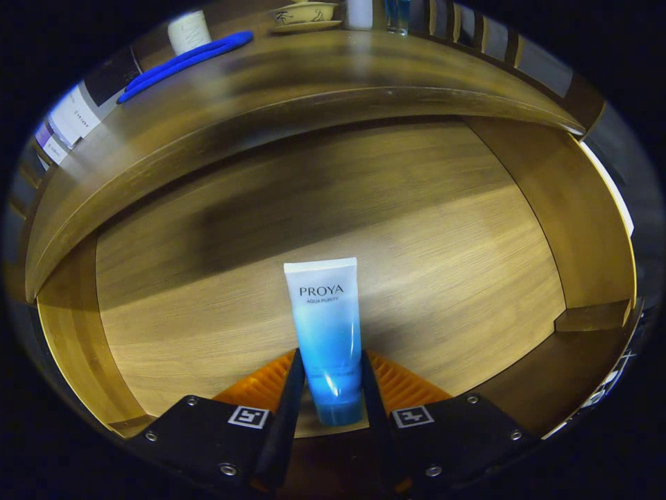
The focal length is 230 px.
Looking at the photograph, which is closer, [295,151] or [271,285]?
[271,285]

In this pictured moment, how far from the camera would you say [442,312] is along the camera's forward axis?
14.4 centimetres

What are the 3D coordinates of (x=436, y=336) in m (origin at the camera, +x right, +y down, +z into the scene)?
(0.075, 0.071, 0.141)

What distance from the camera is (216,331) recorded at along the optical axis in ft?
0.46

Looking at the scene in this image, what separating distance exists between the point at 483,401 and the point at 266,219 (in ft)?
0.59

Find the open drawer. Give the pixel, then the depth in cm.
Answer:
(436, 228), 15.8 cm

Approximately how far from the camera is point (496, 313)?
5.62 inches

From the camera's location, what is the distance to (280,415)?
6.7 centimetres

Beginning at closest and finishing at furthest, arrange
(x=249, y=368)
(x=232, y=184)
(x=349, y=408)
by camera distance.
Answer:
(x=349, y=408) → (x=249, y=368) → (x=232, y=184)

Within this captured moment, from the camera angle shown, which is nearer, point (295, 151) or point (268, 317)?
point (268, 317)

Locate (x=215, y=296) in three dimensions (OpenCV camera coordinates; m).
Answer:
(-0.086, 0.038, 0.147)

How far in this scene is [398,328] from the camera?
0.468 feet

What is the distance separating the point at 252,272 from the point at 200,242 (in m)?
0.05

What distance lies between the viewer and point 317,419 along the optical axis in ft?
0.41

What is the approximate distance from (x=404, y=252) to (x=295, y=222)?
0.08m

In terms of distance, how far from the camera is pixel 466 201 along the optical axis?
164 millimetres

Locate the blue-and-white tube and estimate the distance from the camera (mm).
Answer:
(325, 326), 115 mm

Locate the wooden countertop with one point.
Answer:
(311, 69)

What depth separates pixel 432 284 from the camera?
5.87 inches

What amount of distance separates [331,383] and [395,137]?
0.730ft
